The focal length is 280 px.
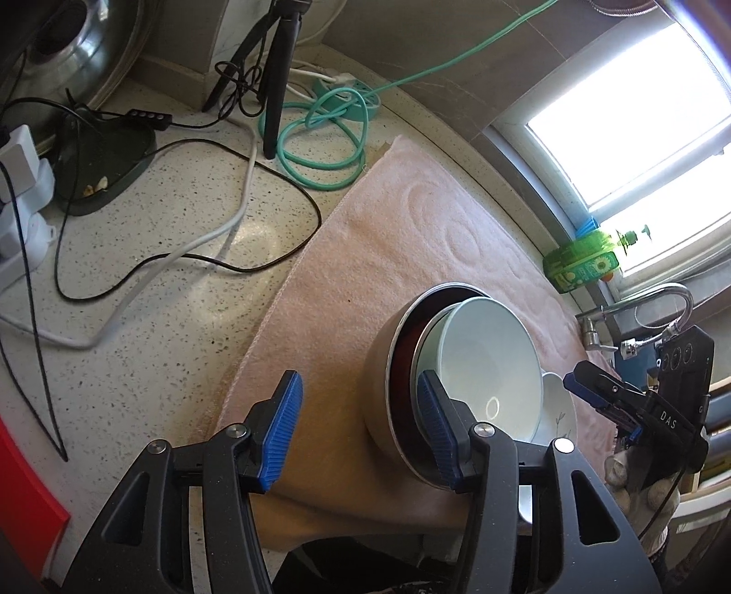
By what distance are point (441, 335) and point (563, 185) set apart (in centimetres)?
66.1

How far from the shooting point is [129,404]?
0.475 ft

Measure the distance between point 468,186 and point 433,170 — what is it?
0.531 ft

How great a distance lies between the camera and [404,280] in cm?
26.3

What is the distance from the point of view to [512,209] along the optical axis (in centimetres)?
51.3

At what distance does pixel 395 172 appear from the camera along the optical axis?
30.4 centimetres

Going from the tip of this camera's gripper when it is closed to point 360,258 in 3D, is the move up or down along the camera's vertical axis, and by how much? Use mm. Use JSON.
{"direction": "up", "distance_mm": 74}

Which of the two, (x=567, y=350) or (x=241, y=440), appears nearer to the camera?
(x=241, y=440)

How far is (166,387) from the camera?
16.4 cm

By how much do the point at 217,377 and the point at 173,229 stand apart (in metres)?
0.134

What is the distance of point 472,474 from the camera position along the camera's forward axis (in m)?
0.064

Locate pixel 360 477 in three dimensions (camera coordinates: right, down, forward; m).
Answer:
(0.000, 0.133, 0.186)

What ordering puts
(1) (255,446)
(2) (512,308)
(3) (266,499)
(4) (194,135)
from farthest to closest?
(2) (512,308), (4) (194,135), (3) (266,499), (1) (255,446)

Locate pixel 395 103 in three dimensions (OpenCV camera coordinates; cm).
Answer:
(6.6, -37.7, 42.9)

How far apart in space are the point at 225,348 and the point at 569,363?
1.770 feet

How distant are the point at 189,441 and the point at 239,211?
7.69 inches

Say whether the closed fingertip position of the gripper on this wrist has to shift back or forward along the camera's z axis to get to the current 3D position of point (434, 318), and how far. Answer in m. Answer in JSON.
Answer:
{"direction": "forward", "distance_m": 0.034}

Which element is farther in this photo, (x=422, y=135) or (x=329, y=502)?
(x=422, y=135)

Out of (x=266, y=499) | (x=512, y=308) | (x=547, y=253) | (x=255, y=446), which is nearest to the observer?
(x=255, y=446)

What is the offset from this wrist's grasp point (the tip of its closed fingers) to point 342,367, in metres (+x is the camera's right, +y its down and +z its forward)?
(-0.013, 0.013, 0.077)

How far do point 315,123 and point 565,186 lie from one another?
601 millimetres

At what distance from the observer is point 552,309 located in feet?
1.409

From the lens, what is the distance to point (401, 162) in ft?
1.035

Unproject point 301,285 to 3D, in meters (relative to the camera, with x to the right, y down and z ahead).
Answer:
(-0.045, -0.014, 0.208)

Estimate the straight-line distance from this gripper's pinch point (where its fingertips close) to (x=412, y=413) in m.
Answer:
0.038

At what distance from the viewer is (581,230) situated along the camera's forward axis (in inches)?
21.15

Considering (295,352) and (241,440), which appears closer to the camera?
(241,440)
